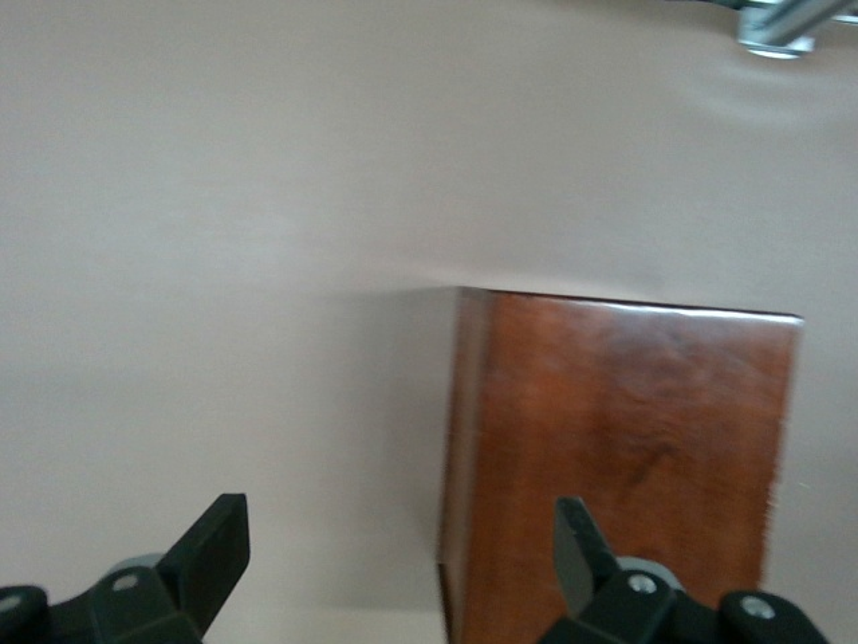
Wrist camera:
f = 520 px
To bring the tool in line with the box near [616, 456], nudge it right.
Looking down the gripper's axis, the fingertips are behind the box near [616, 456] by 25.2 centimetres.
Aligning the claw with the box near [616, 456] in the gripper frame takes 15.8 centimetres right and 6.5 centimetres down.
